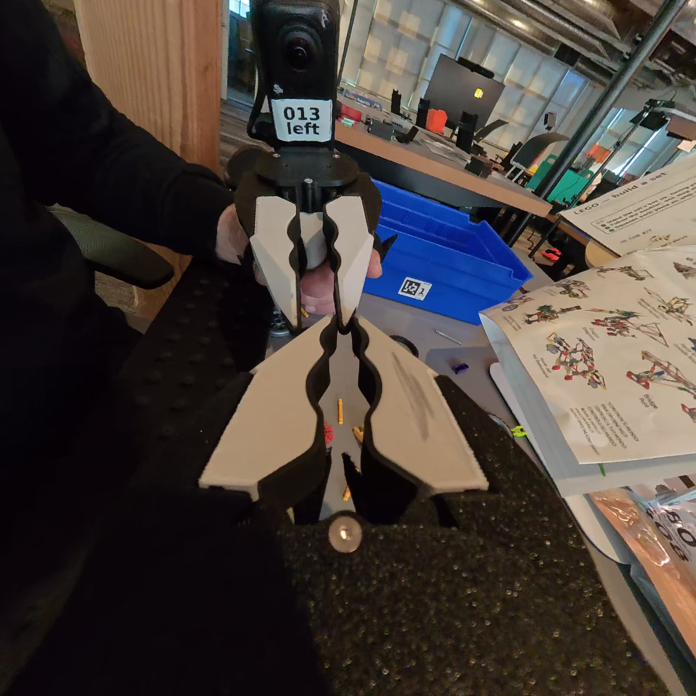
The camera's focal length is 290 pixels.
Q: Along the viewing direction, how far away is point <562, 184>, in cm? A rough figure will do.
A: Looks like 213 cm.
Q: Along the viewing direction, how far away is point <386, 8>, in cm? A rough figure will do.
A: Looks like 492 cm.
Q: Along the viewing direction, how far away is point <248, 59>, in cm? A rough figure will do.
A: Looks like 450 cm.
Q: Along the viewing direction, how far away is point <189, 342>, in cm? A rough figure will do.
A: Looks like 24 cm.
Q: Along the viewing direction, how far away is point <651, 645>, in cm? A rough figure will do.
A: Looks like 21 cm.
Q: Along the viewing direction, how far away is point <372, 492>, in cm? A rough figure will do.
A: Looks like 22 cm.
